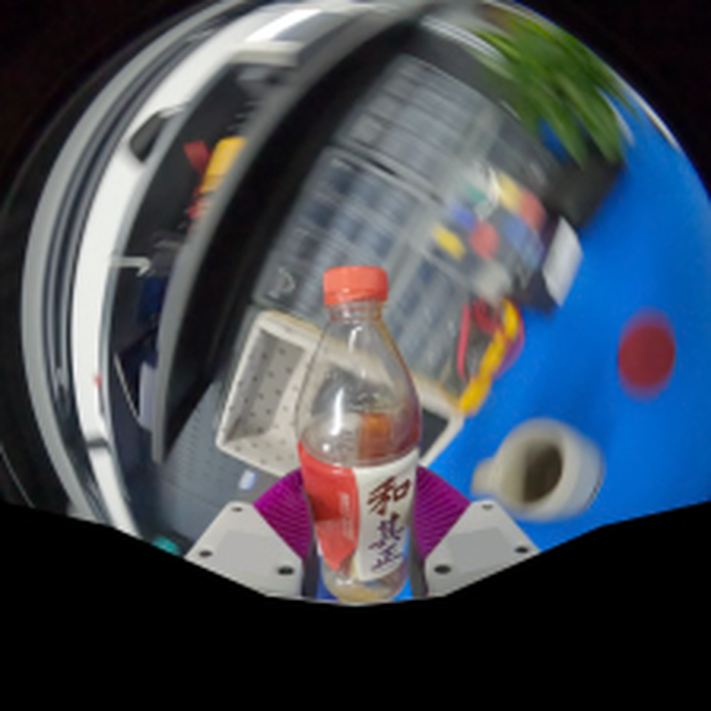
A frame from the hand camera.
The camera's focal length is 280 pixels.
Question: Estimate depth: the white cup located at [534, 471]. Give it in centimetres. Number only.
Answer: 20.2

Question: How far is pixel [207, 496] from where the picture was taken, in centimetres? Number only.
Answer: 82.1

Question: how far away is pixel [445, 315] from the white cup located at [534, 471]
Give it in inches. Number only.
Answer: 11.9

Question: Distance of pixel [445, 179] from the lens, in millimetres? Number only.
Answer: 361

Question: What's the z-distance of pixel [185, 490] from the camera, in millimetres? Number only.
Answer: 810

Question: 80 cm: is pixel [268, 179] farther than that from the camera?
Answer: No

